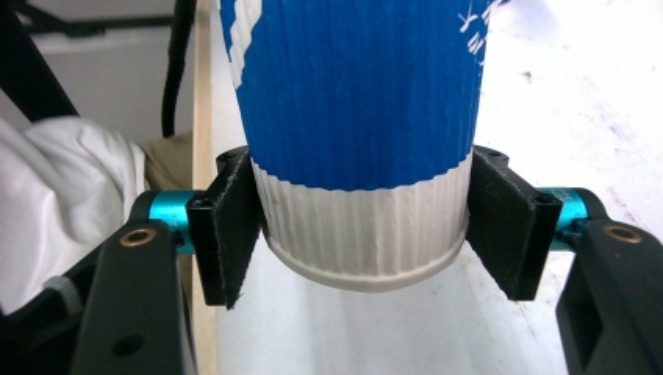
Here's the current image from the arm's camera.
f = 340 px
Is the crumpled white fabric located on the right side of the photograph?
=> No, the crumpled white fabric is on the left side.
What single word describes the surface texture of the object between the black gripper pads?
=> Ribbed
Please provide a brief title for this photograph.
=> Gripper holding a blue and white cup
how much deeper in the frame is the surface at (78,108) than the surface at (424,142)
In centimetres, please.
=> 105.6 centimetres.
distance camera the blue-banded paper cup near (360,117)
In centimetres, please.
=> 6.7 centimetres.
